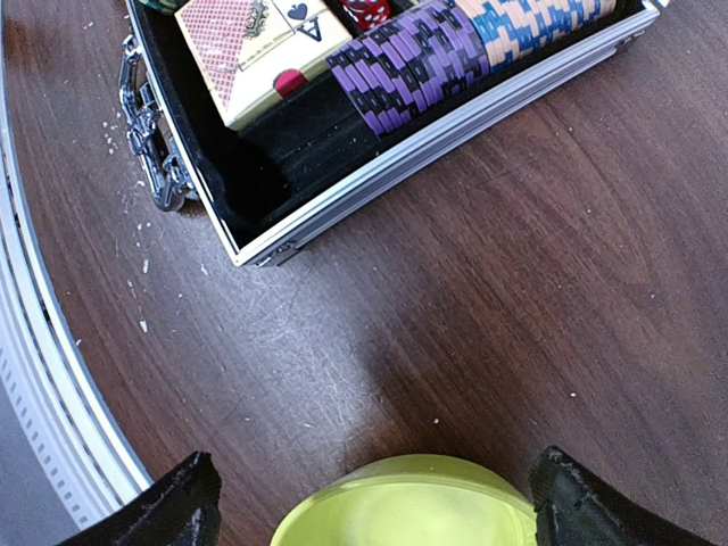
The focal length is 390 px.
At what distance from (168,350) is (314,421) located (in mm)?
87

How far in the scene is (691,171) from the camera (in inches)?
5.16

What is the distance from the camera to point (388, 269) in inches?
6.30

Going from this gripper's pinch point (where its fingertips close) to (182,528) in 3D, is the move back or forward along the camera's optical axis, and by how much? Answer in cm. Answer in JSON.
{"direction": "back", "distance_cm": 1.9}

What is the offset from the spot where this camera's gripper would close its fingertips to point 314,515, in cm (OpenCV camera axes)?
(-2.3, 4.0, 3.5)

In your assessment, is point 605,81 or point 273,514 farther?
point 273,514

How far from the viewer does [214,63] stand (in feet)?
0.491

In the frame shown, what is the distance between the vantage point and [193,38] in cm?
15.3

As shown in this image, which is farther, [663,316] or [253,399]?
[253,399]

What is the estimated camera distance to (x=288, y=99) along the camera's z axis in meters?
0.147

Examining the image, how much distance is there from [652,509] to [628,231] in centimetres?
14.0

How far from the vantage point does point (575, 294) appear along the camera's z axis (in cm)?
14.4

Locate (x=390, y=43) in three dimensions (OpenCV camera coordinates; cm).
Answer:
(0.7, -7.6, 11.4)

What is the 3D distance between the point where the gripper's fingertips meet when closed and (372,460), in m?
0.075

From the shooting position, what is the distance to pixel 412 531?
15.2 cm

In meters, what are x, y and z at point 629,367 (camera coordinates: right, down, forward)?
(0.113, 0.042, 0.138)

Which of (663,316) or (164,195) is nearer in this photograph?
(663,316)

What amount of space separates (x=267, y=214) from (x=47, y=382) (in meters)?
0.235

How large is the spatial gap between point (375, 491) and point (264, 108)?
0.172m

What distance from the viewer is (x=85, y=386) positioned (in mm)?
199

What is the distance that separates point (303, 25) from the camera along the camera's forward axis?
140 millimetres

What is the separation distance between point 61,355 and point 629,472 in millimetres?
345

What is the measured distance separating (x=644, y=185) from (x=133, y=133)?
254mm

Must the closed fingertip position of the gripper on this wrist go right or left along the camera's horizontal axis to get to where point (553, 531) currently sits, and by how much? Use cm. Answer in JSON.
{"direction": "right", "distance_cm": 4.6}

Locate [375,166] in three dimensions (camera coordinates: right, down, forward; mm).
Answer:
(2, -35, 127)
